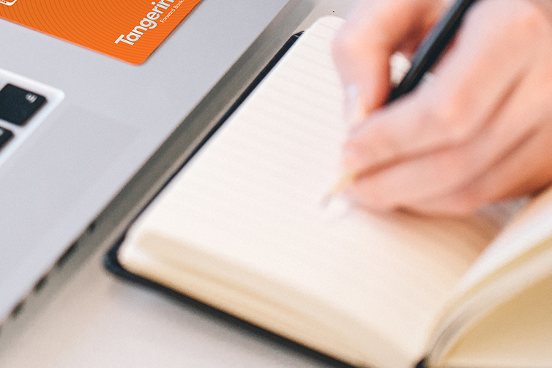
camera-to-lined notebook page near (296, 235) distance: 40.8 centimeters
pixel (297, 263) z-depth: 39.8 centimeters
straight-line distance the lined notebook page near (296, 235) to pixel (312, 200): 1.6 centimeters
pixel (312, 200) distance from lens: 41.9 centimeters
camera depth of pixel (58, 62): 47.5 centimeters
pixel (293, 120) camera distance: 44.5 centimeters
